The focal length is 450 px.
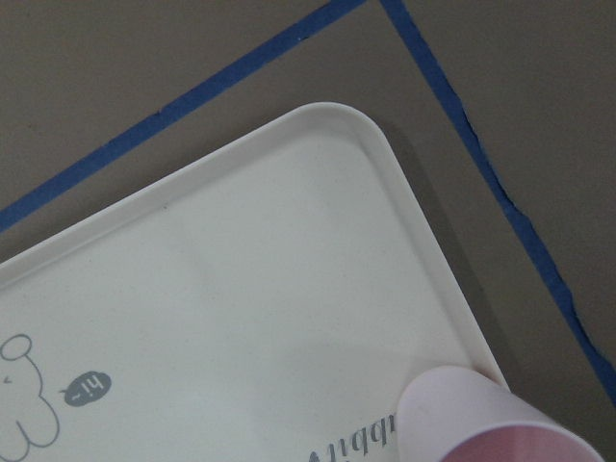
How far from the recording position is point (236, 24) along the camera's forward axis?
9.18 inches

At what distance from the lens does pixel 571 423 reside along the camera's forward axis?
247 mm

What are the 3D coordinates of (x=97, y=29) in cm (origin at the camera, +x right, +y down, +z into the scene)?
(-11.0, -10.7, 23.4)

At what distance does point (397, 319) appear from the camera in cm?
24.2

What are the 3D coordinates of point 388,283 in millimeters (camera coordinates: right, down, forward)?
(43, 27, 241)

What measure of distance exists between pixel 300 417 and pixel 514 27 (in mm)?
236

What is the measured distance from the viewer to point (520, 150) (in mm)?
236

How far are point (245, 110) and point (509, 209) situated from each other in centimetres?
15.0

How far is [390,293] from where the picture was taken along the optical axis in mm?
241

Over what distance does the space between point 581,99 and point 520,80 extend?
0.112 feet

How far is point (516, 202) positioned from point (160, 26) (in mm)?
209

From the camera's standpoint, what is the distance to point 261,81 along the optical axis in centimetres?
23.5

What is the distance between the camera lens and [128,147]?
0.24 m

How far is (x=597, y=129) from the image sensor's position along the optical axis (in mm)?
235

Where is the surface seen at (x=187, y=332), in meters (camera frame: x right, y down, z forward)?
(-0.066, 0.054, 0.243)

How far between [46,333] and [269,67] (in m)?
0.19

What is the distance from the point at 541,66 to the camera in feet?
0.77

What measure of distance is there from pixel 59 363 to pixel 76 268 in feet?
0.18
